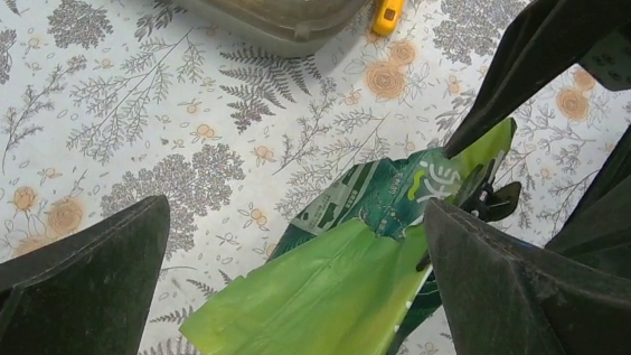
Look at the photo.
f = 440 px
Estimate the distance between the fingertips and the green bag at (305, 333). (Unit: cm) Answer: 10.5 cm.
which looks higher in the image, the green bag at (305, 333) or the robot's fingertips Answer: The robot's fingertips.
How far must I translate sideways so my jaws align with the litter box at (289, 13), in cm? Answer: Left: 1.1 cm.
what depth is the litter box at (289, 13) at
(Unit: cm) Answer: 37.8 cm.
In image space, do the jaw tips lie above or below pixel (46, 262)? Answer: Above.
